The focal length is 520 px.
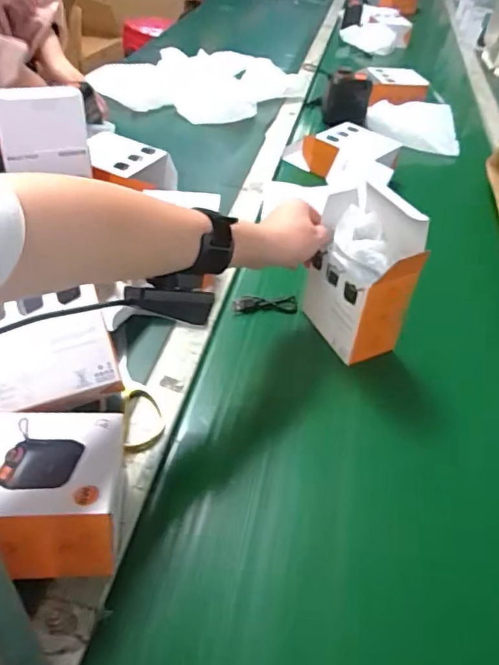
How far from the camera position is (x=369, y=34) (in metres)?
1.533

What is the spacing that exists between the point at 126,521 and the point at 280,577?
8.51 inches

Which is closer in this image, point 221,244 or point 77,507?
point 77,507

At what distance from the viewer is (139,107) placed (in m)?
1.015

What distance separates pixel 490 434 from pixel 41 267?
1.557 feet

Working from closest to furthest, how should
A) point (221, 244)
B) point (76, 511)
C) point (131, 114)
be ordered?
1. point (76, 511)
2. point (221, 244)
3. point (131, 114)

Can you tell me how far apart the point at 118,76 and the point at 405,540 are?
0.987 metres

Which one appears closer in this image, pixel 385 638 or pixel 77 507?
pixel 77 507

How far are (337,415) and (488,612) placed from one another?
23.4cm

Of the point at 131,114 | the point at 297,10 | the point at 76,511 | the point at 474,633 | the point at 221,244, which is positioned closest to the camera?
the point at 76,511

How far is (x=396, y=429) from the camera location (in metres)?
0.568

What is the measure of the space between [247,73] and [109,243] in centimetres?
98.1

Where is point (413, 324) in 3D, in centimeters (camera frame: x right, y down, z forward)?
(18.6, -0.9, 58.7)

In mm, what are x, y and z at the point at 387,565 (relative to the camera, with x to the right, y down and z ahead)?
(143, 242, 540)

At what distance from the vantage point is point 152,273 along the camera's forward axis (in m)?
0.375

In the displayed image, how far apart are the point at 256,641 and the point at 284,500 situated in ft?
0.455

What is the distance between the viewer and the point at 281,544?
0.557 m

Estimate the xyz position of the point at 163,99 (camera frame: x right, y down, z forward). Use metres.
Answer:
(-0.171, -0.464, 1.034)

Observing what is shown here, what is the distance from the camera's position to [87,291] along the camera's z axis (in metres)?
0.437

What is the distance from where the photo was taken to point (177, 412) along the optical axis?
1.612 ft

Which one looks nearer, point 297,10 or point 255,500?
point 255,500

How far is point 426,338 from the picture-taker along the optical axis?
584 millimetres

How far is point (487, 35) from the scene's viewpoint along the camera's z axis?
62.09 inches
